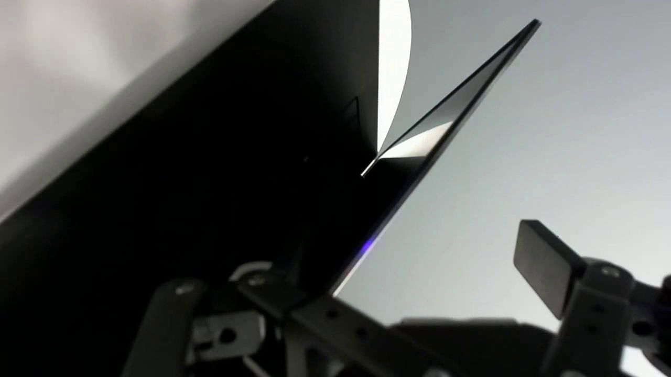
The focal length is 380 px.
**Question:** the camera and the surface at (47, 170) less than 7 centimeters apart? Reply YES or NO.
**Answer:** NO

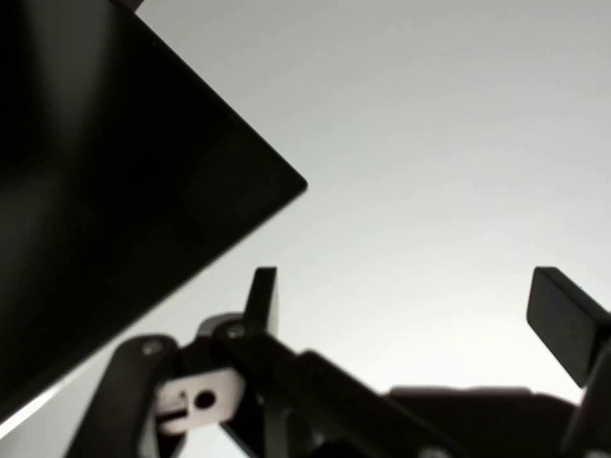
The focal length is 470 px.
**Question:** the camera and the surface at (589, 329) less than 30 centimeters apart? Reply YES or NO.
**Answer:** YES

